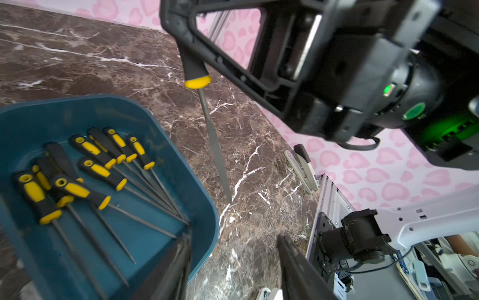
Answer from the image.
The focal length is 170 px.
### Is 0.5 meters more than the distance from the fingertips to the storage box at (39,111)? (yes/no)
yes

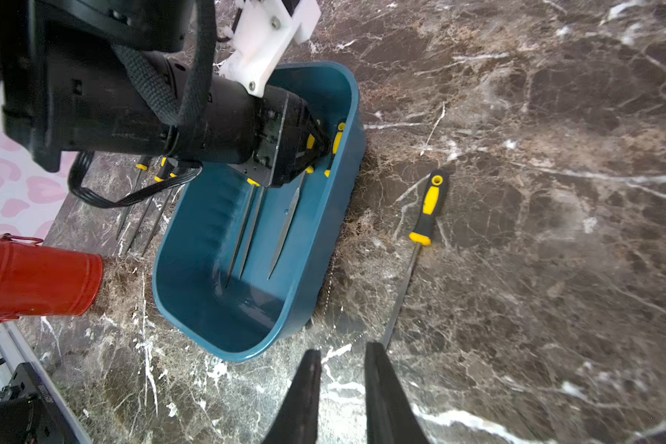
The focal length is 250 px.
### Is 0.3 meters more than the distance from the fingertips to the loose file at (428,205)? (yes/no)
yes

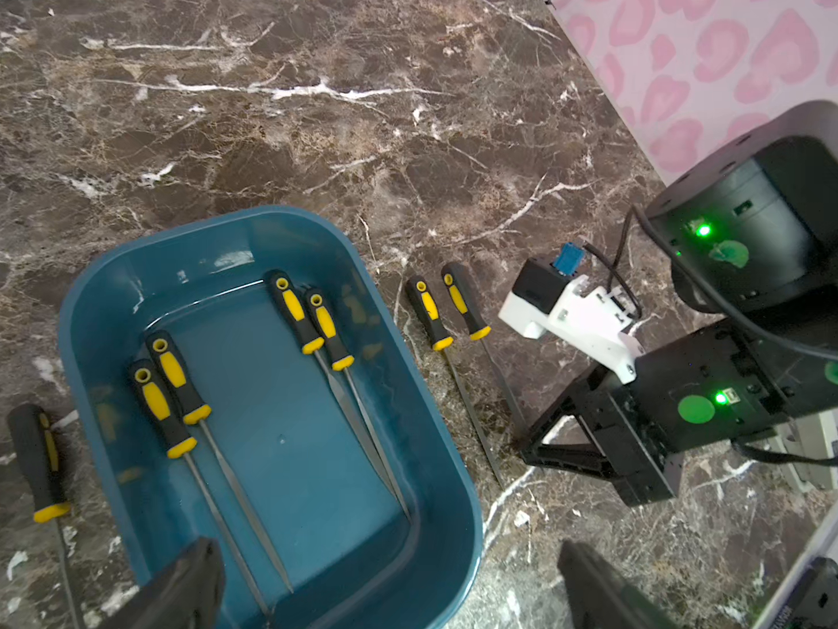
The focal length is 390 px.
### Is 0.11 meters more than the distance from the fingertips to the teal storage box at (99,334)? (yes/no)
no

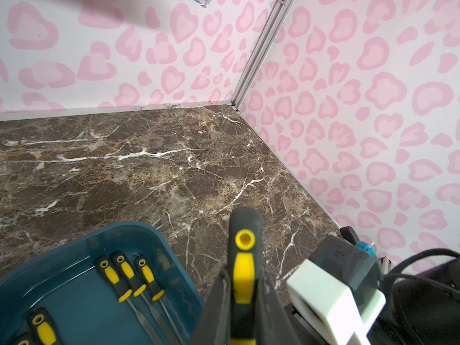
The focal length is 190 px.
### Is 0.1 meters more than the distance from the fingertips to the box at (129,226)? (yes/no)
no

